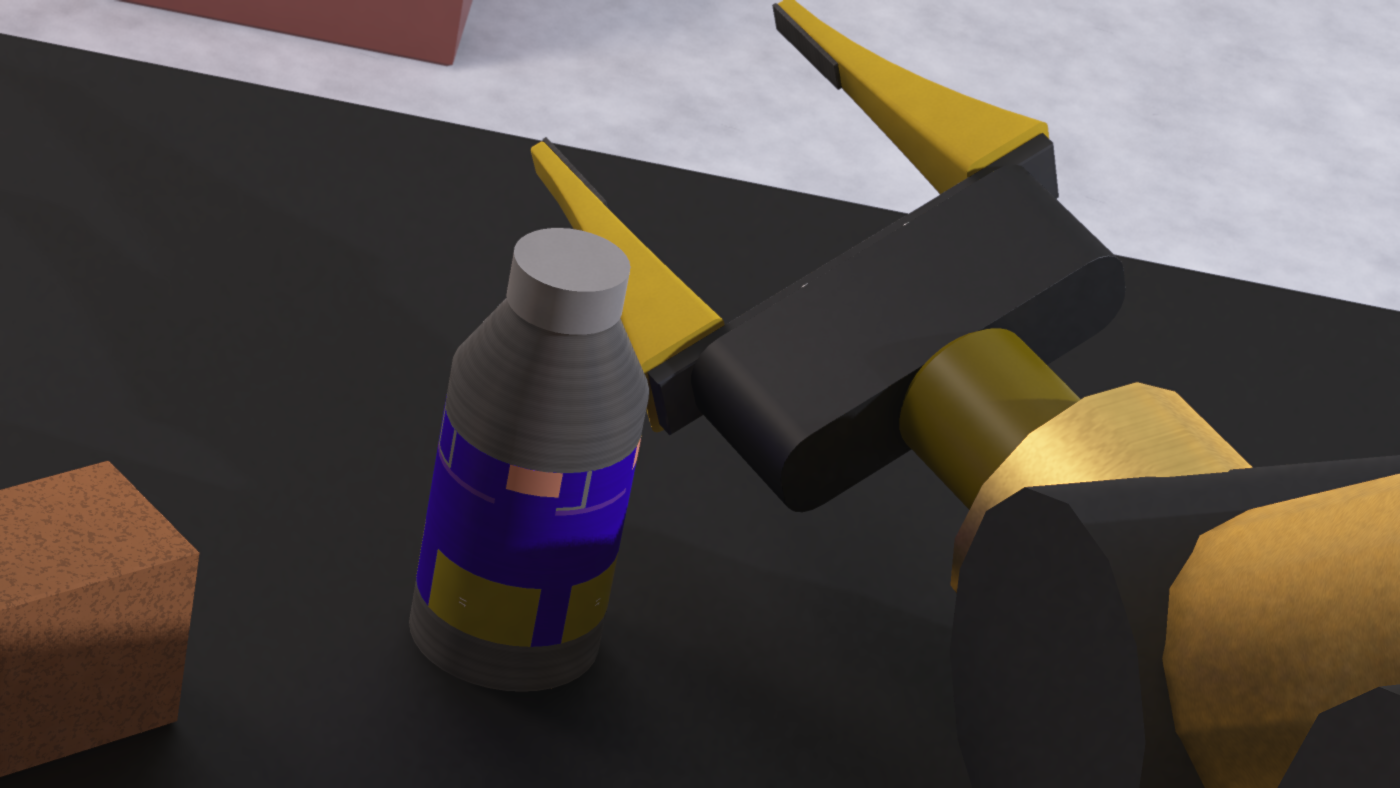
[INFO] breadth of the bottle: 5cm
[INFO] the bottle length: 13cm
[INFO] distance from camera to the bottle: 110cm
